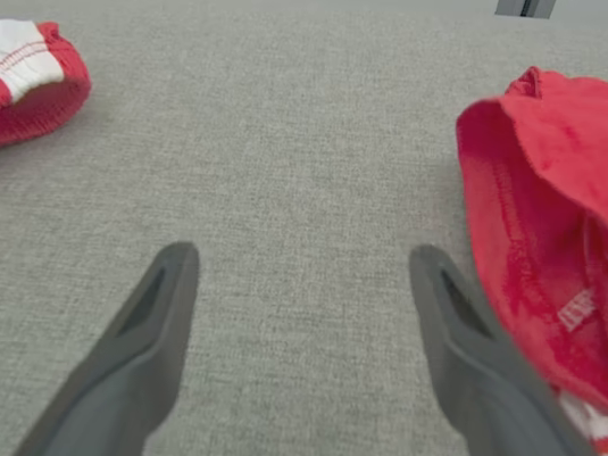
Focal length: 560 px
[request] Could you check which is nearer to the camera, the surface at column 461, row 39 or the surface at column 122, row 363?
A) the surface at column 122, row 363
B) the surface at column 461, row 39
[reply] A
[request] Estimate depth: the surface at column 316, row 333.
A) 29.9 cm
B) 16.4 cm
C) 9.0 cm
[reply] B
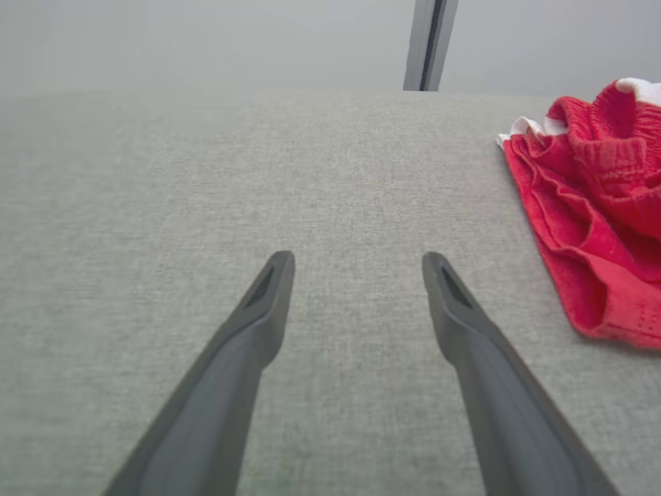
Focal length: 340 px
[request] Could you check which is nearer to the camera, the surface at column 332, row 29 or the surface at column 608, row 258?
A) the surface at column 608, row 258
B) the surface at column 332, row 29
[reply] A
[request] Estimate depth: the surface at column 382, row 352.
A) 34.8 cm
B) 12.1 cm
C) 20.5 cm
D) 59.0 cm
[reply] B
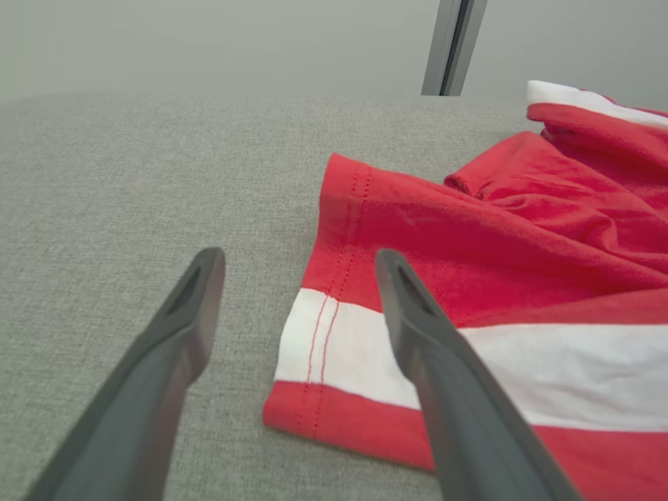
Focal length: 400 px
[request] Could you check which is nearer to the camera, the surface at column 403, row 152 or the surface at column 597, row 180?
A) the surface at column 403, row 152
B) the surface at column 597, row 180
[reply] B
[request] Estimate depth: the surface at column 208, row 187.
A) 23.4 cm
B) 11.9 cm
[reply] A
